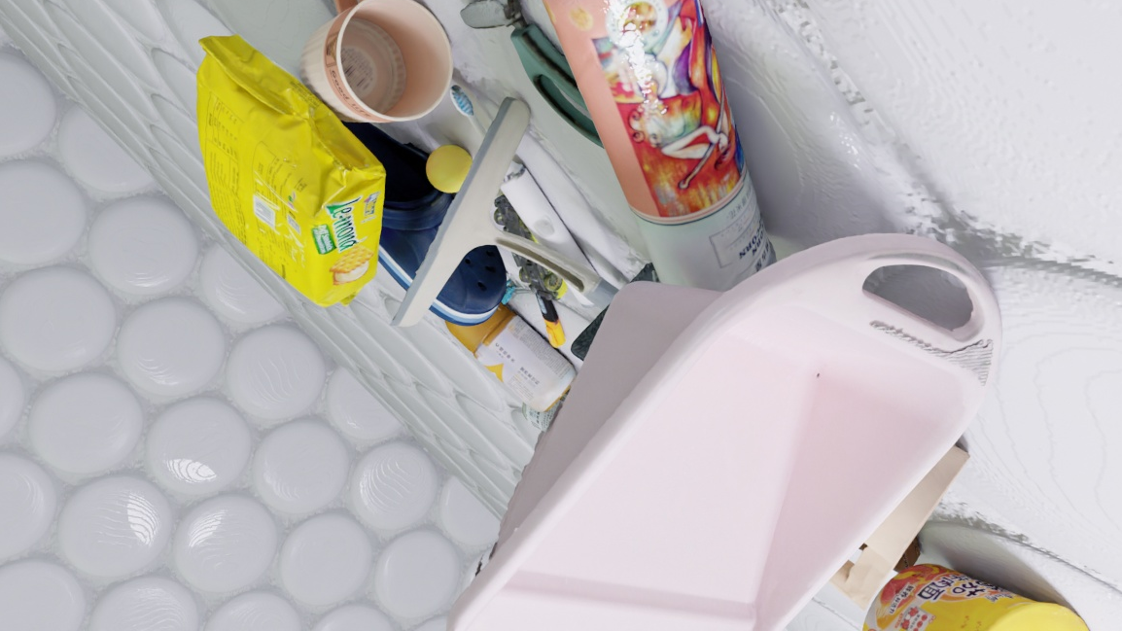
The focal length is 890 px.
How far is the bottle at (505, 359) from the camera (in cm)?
100.6
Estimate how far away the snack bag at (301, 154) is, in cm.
72.9
